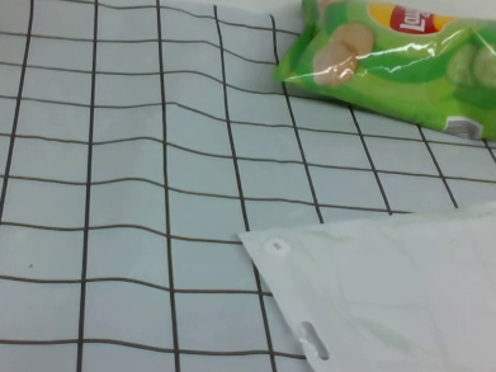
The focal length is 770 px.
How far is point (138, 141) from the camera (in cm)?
53.8
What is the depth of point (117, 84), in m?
0.587
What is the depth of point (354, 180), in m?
0.556
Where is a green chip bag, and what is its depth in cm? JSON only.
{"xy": [429, 64], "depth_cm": 61.7}
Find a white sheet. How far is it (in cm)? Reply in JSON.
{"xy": [442, 311], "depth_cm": 46.8}
